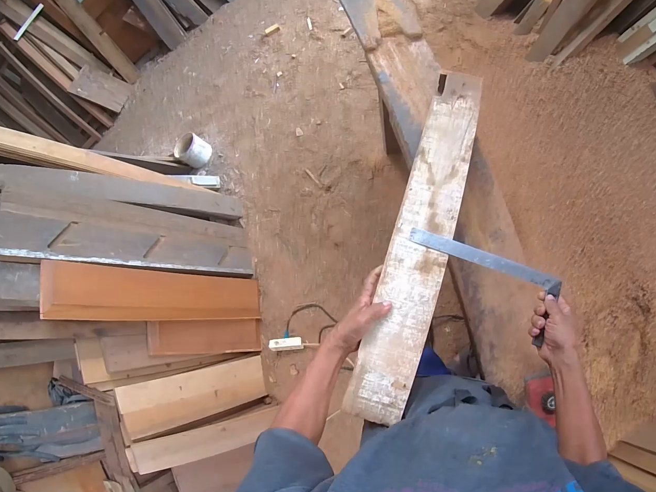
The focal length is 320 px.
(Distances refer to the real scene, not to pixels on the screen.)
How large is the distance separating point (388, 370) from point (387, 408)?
2.73 inches

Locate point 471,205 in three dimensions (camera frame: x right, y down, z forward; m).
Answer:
(0.329, -0.100, 0.691)

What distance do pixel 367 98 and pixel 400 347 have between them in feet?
4.741

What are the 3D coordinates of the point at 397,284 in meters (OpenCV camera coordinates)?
(0.124, 0.069, 0.559)

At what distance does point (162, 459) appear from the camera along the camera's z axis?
2.760 ft

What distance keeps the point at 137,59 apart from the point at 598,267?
3.910 metres

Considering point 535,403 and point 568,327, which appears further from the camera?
point 535,403

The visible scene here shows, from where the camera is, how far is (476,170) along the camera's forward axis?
0.689 m

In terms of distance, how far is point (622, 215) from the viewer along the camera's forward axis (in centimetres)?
60.2

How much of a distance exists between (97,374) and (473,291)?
1.244 m

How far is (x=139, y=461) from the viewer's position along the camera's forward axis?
78.0cm

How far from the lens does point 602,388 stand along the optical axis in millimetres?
644

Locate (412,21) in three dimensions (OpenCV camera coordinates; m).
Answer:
(0.227, -0.695, 0.781)

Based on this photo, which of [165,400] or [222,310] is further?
[222,310]

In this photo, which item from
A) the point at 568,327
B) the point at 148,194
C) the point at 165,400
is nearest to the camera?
the point at 568,327

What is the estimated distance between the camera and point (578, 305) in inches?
28.41

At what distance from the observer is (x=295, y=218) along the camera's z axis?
158.7 cm

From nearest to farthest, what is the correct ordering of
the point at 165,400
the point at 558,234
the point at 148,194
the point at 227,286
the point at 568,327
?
1. the point at 568,327
2. the point at 558,234
3. the point at 165,400
4. the point at 148,194
5. the point at 227,286

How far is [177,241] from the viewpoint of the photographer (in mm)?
1243

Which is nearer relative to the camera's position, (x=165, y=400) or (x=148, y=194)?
(x=165, y=400)

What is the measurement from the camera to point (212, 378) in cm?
124.2

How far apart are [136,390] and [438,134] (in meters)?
1.221

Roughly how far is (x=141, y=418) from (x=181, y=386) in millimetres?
229
